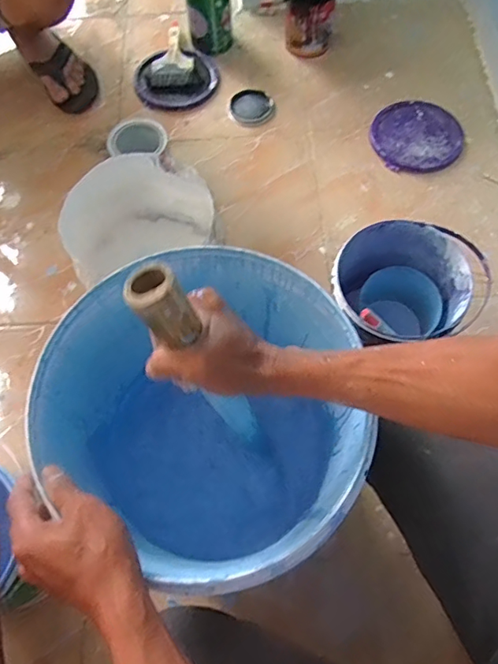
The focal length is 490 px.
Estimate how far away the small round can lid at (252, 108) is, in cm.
105.0
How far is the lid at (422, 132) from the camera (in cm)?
100.3
